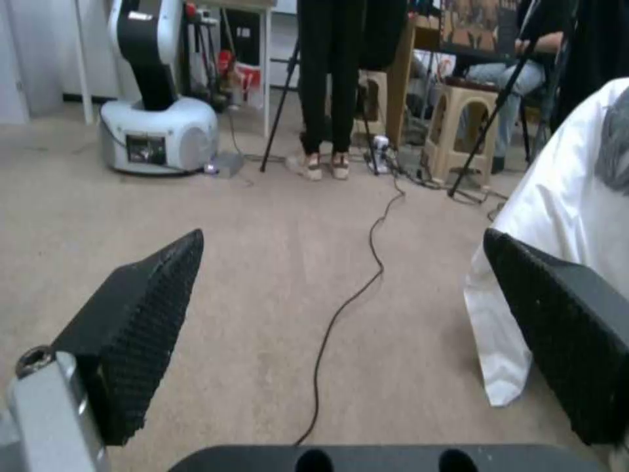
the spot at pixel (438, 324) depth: 37.5 inches
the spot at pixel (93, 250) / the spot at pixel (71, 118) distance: 66.7 inches
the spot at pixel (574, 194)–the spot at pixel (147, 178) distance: 64.6 inches
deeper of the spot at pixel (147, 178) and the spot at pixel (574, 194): the spot at pixel (147, 178)
